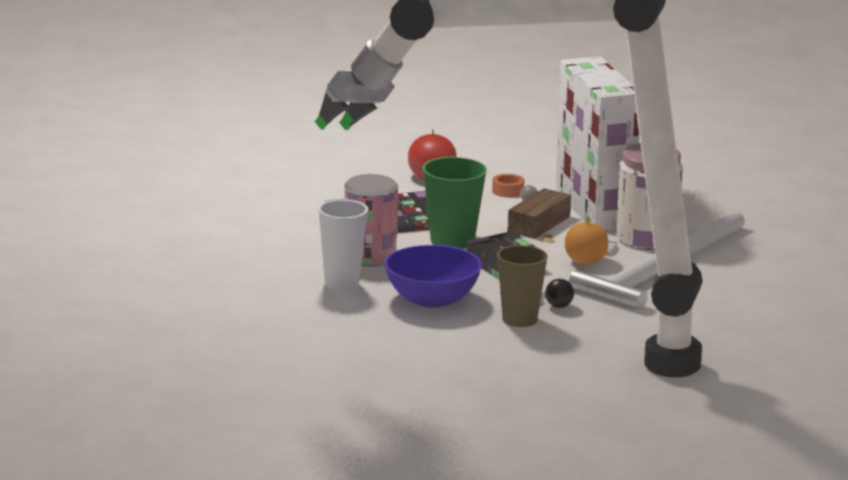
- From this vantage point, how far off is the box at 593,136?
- About 510 cm.
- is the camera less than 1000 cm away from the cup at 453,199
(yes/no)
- yes
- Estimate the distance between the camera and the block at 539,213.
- 510 cm from the camera.
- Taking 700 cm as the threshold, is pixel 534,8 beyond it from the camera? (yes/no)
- no
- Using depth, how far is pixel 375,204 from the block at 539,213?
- Estimated: 26 cm.
